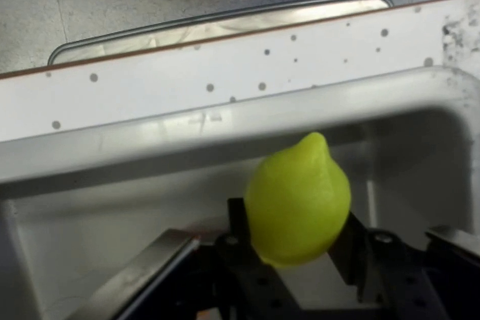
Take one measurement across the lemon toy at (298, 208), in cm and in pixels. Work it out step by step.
Real size ≈ 4.3 cm
Opposite edges: (269, 156), (323, 253)
Apparent size = sqrt((323 - 269)^2 + (253 - 156)^2) = 111 px
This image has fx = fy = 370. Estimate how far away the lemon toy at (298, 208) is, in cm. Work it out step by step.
Depth = focal length * real size / apparent size = 370 * 4.3 / 111 = 14.3 cm
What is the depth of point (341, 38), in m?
0.128
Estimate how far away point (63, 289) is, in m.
0.217
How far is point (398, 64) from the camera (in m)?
0.127
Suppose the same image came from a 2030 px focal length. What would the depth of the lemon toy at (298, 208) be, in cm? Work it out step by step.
Depth = focal length * real size / apparent size = 2030 * 4.3 / 111 = 78.6 cm
